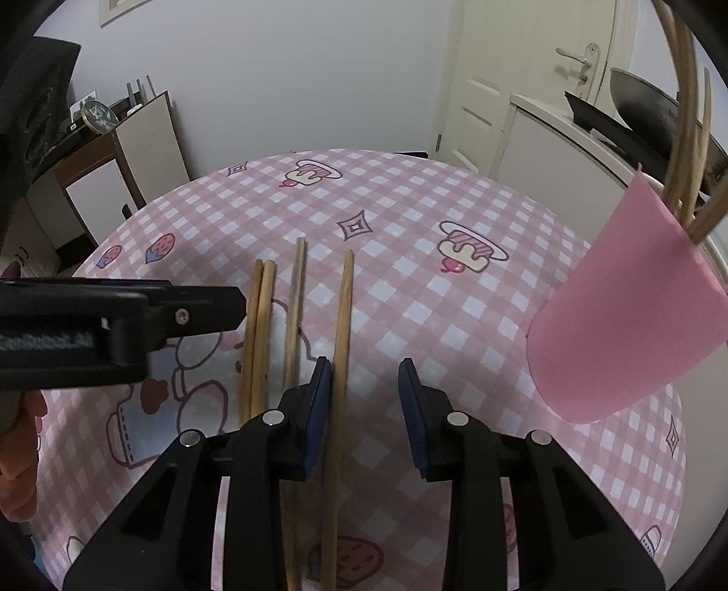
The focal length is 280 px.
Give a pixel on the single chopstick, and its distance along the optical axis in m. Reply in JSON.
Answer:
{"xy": [343, 318], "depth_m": 0.144}

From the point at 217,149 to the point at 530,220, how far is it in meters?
1.50

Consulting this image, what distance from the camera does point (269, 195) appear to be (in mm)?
212

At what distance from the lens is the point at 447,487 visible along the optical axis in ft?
0.32

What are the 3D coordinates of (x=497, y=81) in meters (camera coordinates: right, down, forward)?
(0.561, -0.900, 0.815)

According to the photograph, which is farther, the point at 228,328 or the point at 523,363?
the point at 523,363

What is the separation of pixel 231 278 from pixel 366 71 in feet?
4.68

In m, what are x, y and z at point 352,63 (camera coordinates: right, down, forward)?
(-0.049, -1.123, 1.012)

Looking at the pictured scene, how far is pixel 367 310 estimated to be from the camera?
15.0cm

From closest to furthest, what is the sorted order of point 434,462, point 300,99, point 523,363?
point 434,462 < point 523,363 < point 300,99

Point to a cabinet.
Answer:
(135, 150)

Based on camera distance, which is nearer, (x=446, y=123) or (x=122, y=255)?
(x=122, y=255)

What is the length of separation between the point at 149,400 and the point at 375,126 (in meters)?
1.58

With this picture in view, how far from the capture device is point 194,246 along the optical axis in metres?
0.18

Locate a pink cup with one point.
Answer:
[627,318]

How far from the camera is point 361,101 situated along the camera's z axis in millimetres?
1199

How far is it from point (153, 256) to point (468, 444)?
22.7cm

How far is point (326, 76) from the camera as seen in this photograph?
1041 millimetres

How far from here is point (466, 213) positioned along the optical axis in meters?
0.21

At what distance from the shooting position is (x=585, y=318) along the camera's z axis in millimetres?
91
